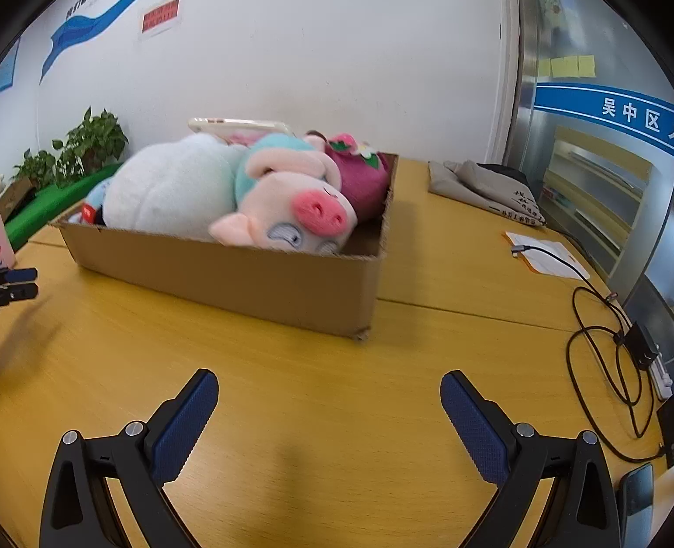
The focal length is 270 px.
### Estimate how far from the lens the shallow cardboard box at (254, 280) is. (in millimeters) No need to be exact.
189 mm

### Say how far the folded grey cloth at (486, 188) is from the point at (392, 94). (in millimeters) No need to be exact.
480 mm

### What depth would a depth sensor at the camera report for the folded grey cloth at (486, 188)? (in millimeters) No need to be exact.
500 mm

